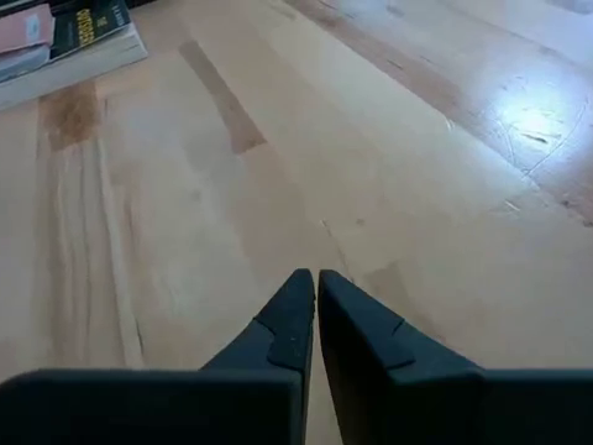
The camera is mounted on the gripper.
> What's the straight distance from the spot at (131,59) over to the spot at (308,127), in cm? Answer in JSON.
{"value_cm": 19.8}
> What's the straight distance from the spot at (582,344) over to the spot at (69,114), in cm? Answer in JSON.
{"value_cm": 33.2}
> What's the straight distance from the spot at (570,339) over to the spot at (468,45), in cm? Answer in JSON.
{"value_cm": 20.7}
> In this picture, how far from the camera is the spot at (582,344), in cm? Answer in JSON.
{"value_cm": 13.2}
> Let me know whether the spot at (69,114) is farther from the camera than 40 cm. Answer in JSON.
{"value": false}
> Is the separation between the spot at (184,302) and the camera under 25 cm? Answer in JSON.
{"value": true}
